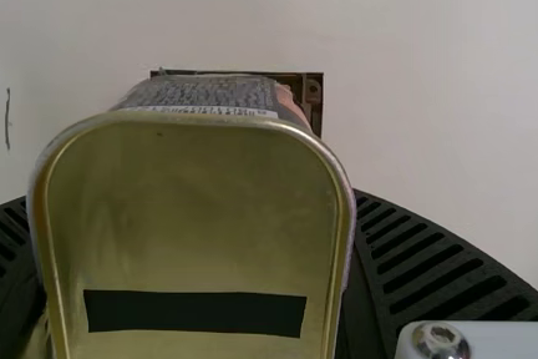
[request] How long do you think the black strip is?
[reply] around 4.2 centimetres
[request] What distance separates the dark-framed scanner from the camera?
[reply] Maybe 16.0 centimetres.
